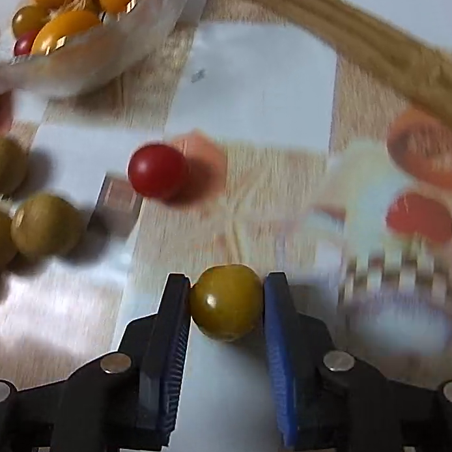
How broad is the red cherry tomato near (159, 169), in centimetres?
2.1 cm
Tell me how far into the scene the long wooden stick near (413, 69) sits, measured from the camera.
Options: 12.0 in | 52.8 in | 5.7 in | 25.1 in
5.7 in
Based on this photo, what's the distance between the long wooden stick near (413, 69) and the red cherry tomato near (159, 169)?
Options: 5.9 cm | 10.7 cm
10.7 cm
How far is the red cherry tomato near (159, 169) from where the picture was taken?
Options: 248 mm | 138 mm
138 mm
